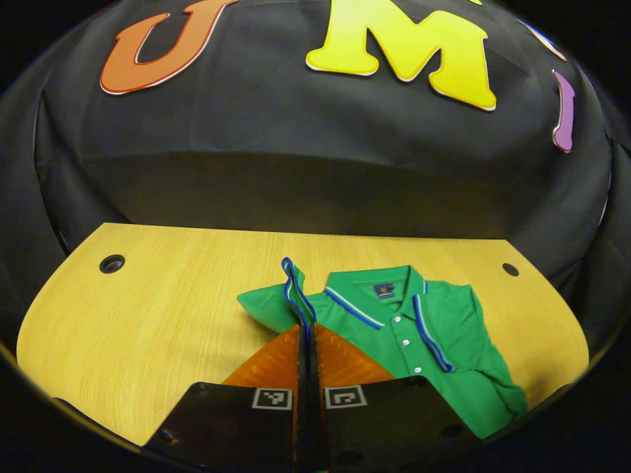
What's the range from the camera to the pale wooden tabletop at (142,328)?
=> 18.1 centimeters
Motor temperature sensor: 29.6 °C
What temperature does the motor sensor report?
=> The motor temperature sensor reports 29.6 °C.
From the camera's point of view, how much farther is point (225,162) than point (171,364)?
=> 11.5 centimeters
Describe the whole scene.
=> A wide-angle view looks past a gripper with orange fingers and black-and-white markers, which is pinching a piece of green fabric with blue and white trim. A green garment lies on a light wooden table with a round hole near each side. Behind the table hangs black material decorated with large colorful letters.
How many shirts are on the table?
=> One shirt
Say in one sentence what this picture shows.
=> A robot gripper is holding part of a green polo shirt above a light wooden table, with a black covering behind it.
